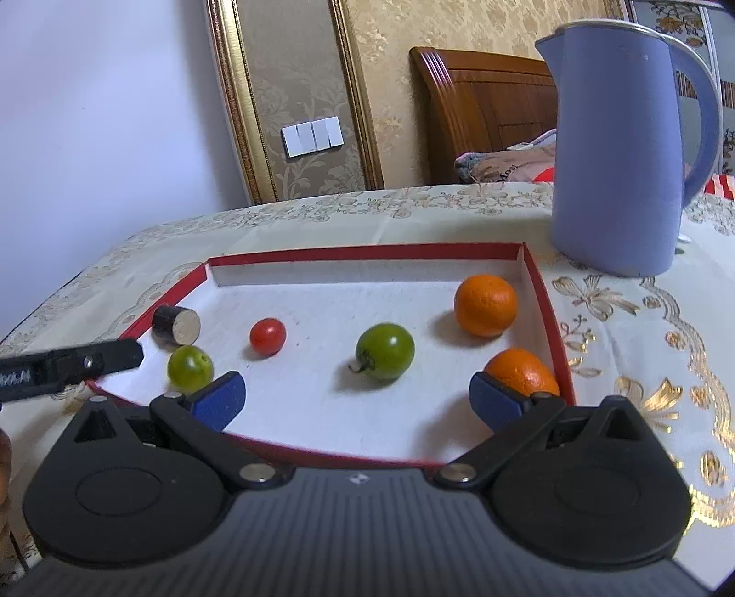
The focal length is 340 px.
**What is the depth value of the desk at (643, 331)?**
approximately 7.2 inches

**Can you tell me whether the spot at (248, 89) or the spot at (636, 332) is closer to the camera?**
the spot at (636, 332)

**Give me the range from the camera to the lilac kettle at (620, 156).**
approximately 8.2 inches

**Judging by depth only, is the spot at (235, 126) nearer to the viewer than the spot at (624, 230)? Answer yes or no.**
no

